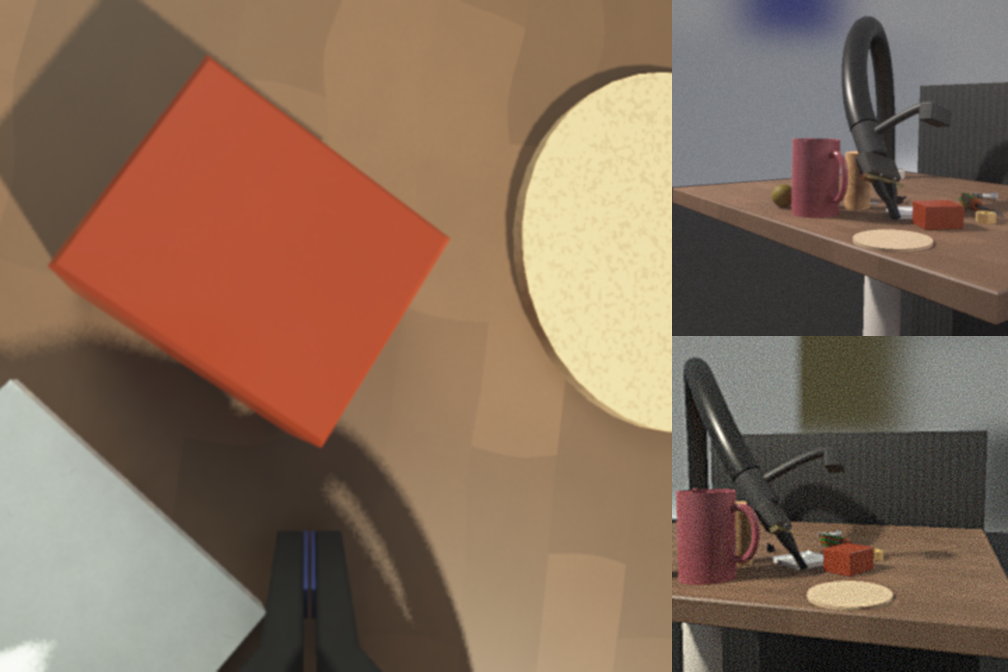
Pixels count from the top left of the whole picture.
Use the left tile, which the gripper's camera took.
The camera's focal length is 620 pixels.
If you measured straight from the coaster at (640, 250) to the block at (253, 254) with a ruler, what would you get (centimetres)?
10.8 cm
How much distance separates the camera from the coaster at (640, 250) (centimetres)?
16.2 cm
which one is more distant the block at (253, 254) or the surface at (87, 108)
The surface at (87, 108)
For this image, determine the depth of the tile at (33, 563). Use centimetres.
11.5 cm
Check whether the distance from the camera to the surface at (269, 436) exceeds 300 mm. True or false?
False
